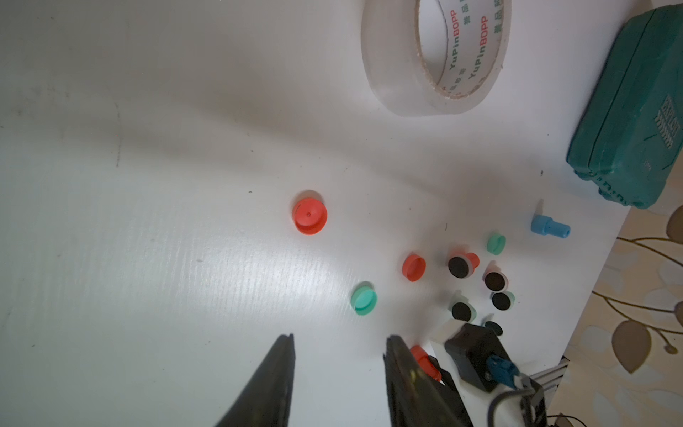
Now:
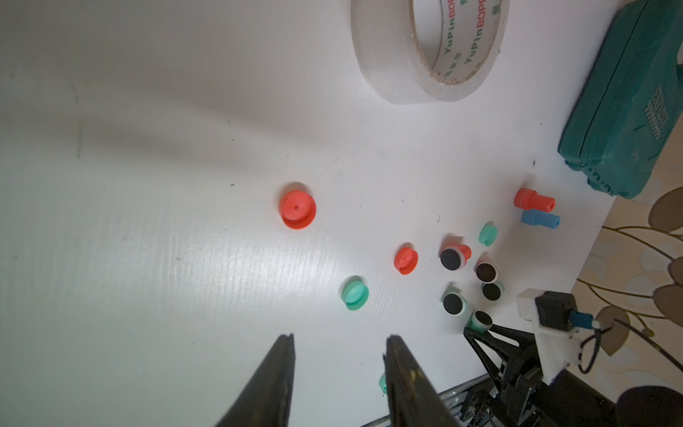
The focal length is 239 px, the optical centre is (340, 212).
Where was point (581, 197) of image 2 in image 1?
[593, 207]
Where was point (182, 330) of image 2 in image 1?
[200, 329]
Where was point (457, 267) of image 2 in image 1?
[465, 275]
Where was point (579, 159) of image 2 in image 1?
[588, 169]
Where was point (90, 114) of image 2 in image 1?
[129, 128]
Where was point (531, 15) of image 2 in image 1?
[534, 30]
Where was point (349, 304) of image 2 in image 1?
[358, 309]
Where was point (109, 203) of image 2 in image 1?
[140, 207]
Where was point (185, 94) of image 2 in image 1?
[211, 110]
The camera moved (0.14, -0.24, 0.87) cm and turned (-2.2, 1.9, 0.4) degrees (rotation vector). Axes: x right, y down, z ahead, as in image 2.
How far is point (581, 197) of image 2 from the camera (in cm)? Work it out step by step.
In image 1: (593, 207)
Lens distortion: small
With the camera's turn undone = (593, 207) rotated by (2.2, -1.9, -0.4) degrees = (577, 196)
Parallax in x = 577 - 581 = -4 px, too small to triangulate
Depth by eye ~ 43.7 cm
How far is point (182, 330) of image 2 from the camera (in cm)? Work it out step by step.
In image 1: (200, 329)
Lens distortion: small, but non-square pixels can throw off triangulation
Depth by eye ~ 16.2 cm
